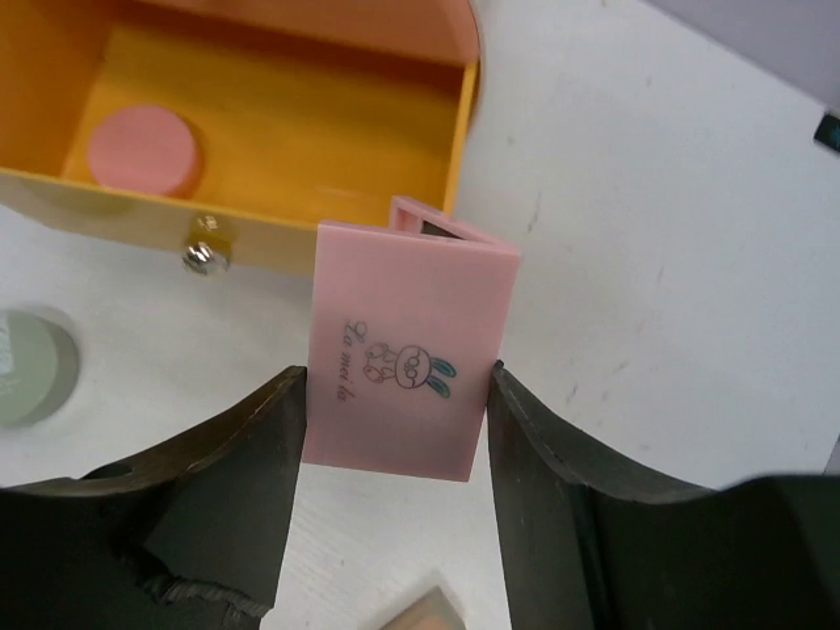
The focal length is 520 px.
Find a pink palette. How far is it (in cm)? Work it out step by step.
Position in the image: (412, 294)
Endpoints: (313, 324), (499, 348)
Apparent span = √((499 - 313)² + (348 - 324)²) = 188 px
True span ≈ 5.1 cm
Distance from the camera = focal length × true span / apparent span = 520 × 5.1 / 188 = 14.1 cm
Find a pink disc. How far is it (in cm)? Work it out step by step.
Position in the image: (145, 150)
Endpoints: (88, 150), (198, 150)
Apparent span = 198 - 88 = 110 px
True span ≈ 5.6 cm
Distance from the camera = focal length × true span / apparent span = 520 × 5.6 / 110 = 26.5 cm
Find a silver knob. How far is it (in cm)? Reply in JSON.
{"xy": [202, 259], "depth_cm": 23.4}
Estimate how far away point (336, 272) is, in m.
0.133
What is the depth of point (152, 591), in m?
0.065
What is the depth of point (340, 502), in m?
0.351
